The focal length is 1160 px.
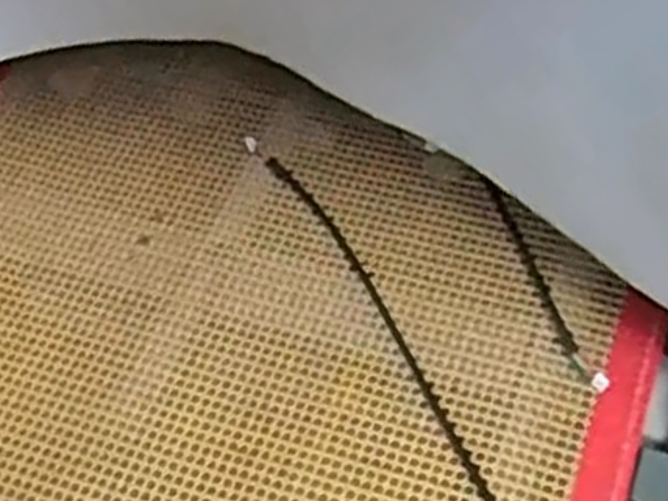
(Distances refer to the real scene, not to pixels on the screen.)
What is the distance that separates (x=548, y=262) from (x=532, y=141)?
0.078 meters

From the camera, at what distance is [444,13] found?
454mm

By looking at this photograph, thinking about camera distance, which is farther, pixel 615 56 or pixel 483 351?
pixel 483 351

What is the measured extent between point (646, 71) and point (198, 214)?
242mm

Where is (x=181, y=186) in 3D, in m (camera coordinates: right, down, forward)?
(-0.075, -0.032, 0.577)

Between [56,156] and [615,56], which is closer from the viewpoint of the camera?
[615,56]

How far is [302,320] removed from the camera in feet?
1.739

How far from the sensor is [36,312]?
21.61 inches

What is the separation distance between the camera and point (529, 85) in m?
0.456

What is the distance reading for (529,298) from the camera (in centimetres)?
52.5

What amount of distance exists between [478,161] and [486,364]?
0.291 feet

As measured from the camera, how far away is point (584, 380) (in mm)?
488

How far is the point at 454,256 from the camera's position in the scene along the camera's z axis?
54.6 centimetres

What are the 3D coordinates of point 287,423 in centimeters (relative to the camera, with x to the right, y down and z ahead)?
(-2.0, 7.5, 50.4)

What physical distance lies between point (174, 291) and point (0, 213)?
0.101 m

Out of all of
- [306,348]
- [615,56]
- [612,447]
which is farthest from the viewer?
[306,348]

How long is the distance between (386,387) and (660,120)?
0.550ft

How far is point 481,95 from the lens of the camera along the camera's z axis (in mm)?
479

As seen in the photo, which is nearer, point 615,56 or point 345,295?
point 615,56

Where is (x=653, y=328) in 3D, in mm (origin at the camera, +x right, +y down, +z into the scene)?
(139, 34, 502)

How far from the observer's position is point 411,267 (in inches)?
21.48

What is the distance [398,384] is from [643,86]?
171 millimetres

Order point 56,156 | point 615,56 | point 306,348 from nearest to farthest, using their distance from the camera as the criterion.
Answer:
point 615,56, point 306,348, point 56,156
